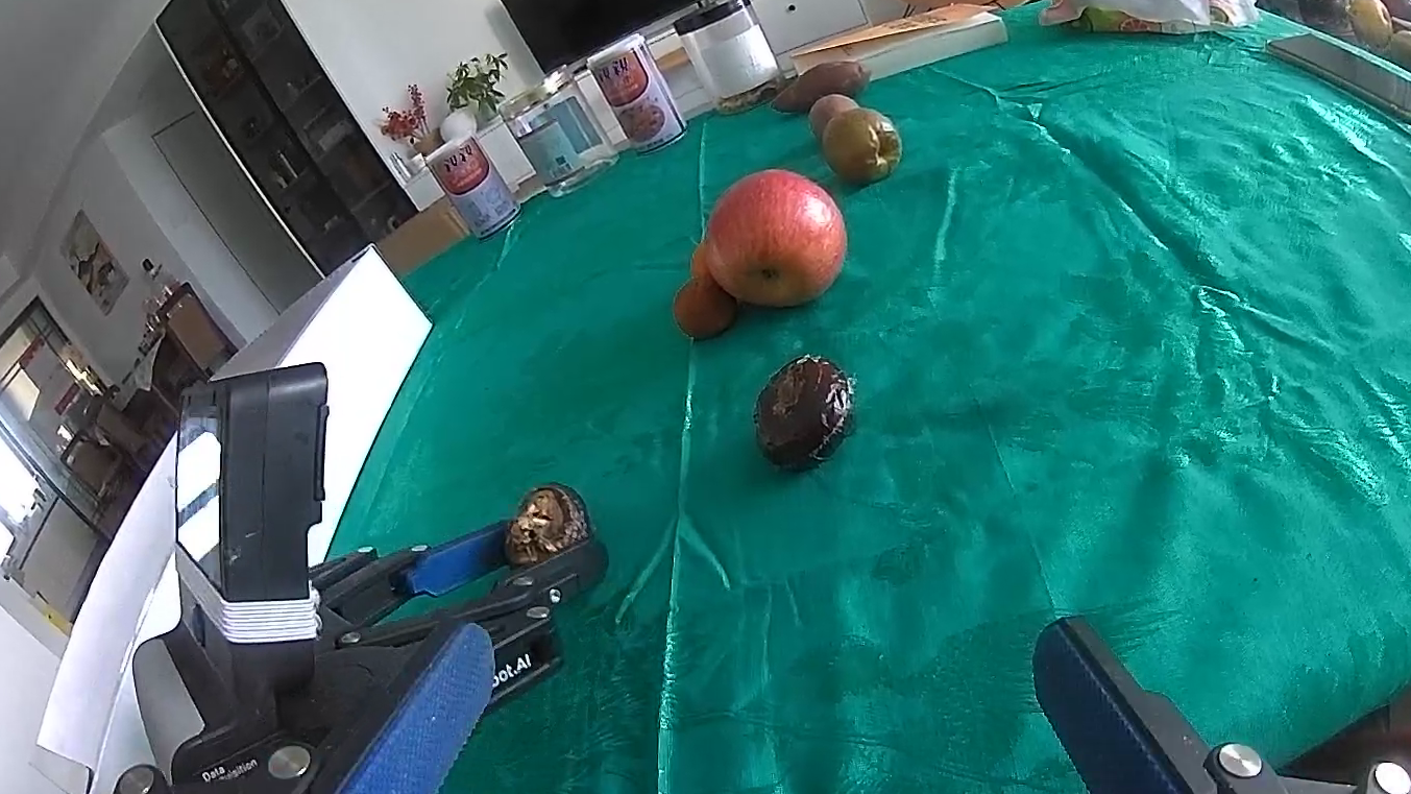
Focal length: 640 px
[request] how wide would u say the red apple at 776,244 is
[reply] Around 0.063 m.
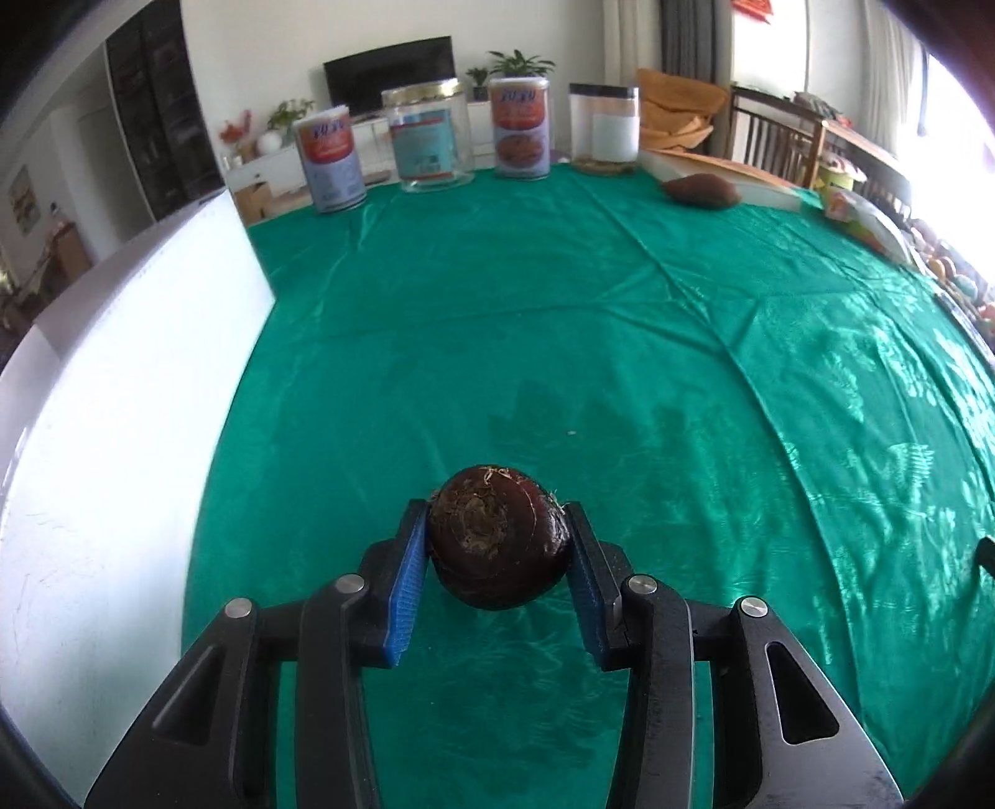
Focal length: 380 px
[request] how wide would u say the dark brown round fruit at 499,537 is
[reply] Around 0.039 m.
